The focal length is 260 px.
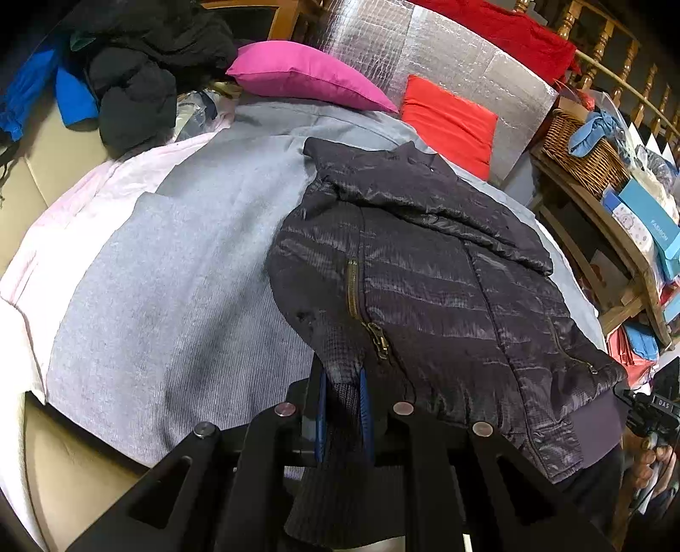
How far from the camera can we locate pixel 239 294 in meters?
0.218

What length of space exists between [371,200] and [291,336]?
0.209 metres

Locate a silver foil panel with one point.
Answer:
(425, 46)

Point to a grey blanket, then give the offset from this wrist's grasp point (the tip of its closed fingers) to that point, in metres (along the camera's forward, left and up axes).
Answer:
[178,271], offset (0.087, 0.155, 0.056)

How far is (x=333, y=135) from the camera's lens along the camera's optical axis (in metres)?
0.514

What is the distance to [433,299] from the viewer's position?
0.261 meters

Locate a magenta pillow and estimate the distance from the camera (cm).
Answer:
(306,74), 38.7 cm

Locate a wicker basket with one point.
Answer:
(593, 170)

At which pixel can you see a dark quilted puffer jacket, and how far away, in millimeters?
(442, 271), 298 millimeters

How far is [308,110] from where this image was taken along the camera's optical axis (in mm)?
497

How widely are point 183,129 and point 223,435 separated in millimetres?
559

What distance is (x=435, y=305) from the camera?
0.256 metres

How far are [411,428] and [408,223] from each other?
1.051ft

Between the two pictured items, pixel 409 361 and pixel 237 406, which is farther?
pixel 409 361

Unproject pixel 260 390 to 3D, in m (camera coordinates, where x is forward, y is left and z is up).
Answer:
(0.180, 0.059, -0.072)

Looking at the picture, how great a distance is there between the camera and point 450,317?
0.827 feet

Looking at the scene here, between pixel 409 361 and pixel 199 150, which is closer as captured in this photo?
pixel 409 361

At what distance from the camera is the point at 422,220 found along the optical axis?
0.357m

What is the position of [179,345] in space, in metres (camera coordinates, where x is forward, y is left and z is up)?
(0.173, 0.125, -0.040)

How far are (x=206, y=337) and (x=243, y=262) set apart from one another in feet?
0.279

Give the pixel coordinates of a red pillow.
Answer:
(448, 123)

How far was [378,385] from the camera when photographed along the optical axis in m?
0.087

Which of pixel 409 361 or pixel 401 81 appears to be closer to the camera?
pixel 409 361
